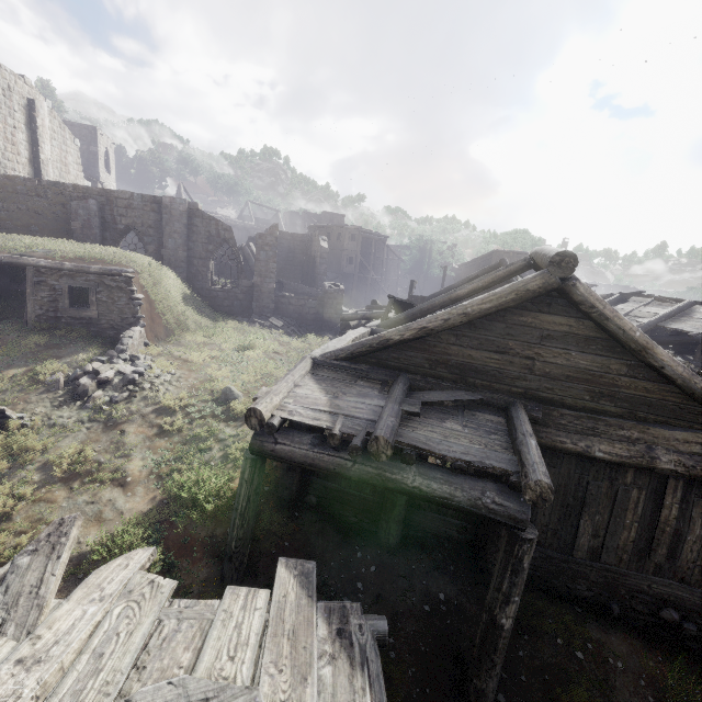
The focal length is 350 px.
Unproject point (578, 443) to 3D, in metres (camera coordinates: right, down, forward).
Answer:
(4.28, 1.74, 6.60)

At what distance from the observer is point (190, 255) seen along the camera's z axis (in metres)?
21.8

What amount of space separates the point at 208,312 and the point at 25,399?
35.1 ft

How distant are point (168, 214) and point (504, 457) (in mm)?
22290

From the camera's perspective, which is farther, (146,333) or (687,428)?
(146,333)

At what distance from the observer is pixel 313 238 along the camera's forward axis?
35.9 meters

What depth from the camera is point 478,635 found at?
18.1 feet

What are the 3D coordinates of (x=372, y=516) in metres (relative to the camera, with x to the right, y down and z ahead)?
(0.49, 3.77, 8.02)

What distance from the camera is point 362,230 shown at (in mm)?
44094

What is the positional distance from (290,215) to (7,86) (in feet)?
167

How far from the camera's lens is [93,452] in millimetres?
8828

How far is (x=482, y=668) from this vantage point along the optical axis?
541cm

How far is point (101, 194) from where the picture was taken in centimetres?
1995

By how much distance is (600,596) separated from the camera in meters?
6.93

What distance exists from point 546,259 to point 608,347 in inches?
75.0

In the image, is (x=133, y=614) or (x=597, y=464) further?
(x=597, y=464)

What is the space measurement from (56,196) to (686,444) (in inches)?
1096

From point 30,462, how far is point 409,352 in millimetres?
9322

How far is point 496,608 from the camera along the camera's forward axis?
17.3ft

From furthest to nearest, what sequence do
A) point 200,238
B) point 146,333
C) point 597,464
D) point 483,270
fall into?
point 200,238 → point 483,270 → point 146,333 → point 597,464

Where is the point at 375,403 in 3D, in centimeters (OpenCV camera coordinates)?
(46, 97, 654)

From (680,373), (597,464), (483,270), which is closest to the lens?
(680,373)

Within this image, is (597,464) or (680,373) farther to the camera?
(597,464)
